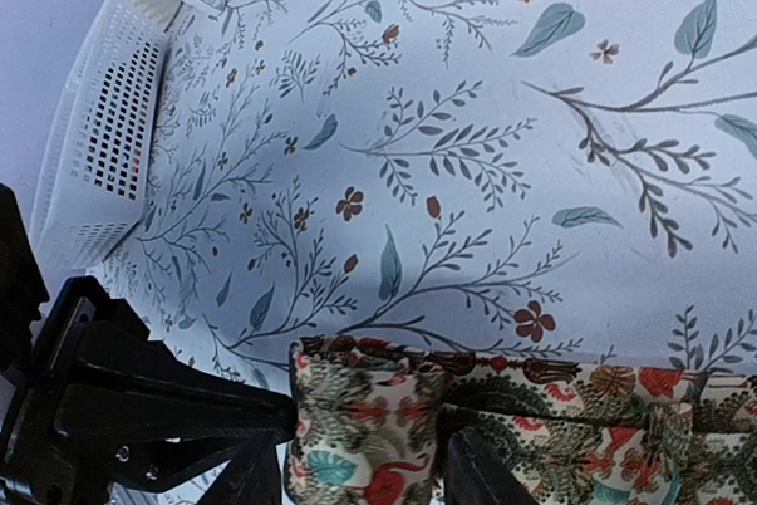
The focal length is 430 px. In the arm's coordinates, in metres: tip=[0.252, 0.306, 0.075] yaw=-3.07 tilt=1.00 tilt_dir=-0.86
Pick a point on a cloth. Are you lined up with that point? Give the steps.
Cloth: at (622, 449)
Going straight down, the gripper lands at: (418, 434)
Offset right in the picture ~ 0.050 m
Offset up in the picture ~ -0.011 m
Picture right, in the arm's axes = (cos(yaw), sin(yaw)) = (cos(-3.07), sin(-3.07)) = (-0.997, -0.072)
Picture up, in the arm's axes = (-sin(yaw), cos(yaw)) = (0.072, -0.997)
Move = offset right * picture right + offset up * picture up = 0.050 * (-0.997, -0.072) + (-0.011) * (0.072, -0.997) = (-0.051, 0.007) m
New position = tip + move = (0.252, 0.306) + (-0.051, 0.007) = (0.201, 0.313) m
Distance to move = sqrt((-0.051)**2 + 0.007**2) = 0.051 m
Lined up (within 0.02 m)? 0.051 >= 0.02, so no
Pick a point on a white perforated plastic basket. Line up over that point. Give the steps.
White perforated plastic basket: at (92, 187)
Going straight down, the gripper lands at: (418, 434)
Offset right in the picture ~ -0.328 m
Offset up in the picture ~ 0.169 m
Picture right, in the arm's axes = (cos(yaw), sin(yaw)) = (cos(-3.07), sin(-3.07)) = (-0.997, -0.072)
Picture up, in the arm's axes = (-sin(yaw), cos(yaw)) = (0.072, -0.997)
Move = offset right * picture right + offset up * picture up = -0.328 * (-0.997, -0.072) + 0.169 * (0.072, -0.997) = (0.339, -0.145) m
New position = tip + move = (0.252, 0.306) + (0.339, -0.145) = (0.591, 0.161) m
Distance to move = sqrt(0.339**2 + (-0.145)**2) = 0.369 m
Lined up before moving (within 0.02 m)? 0.369 >= 0.02, so no
